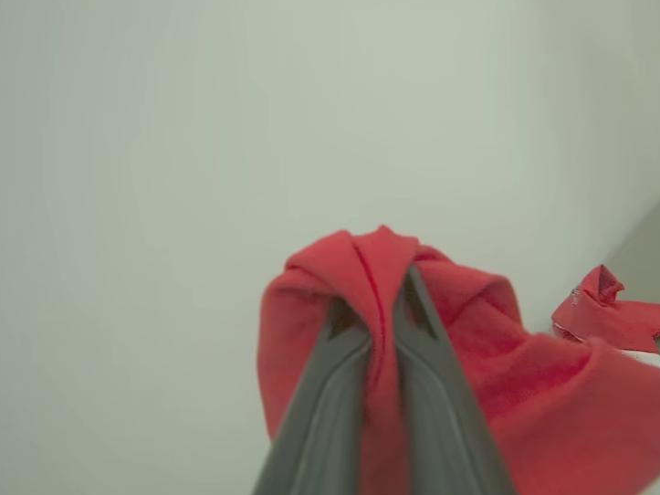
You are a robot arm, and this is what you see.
<question>Please report the distance between the lens and the spot at [363, 177].
A: 39.1 inches
B: 58.6 inches
C: 26.1 inches</question>
<answer>C</answer>
<question>What distance is the spot at [601, 164] from the camera at?
A: 149.6 inches
B: 75.6 inches
C: 38.2 inches
D: 19.3 inches</question>
<answer>C</answer>
<question>Estimate the distance from the camera to the spot at [107, 191].
A: 12.7 inches
B: 20.3 inches
C: 32.7 inches
D: 52.6 inches</question>
<answer>B</answer>
<question>What's the distance to the spot at [244, 414] from the camera position?
A: 21.9 inches
B: 15.1 inches
C: 46.0 inches
D: 31.7 inches</question>
<answer>A</answer>
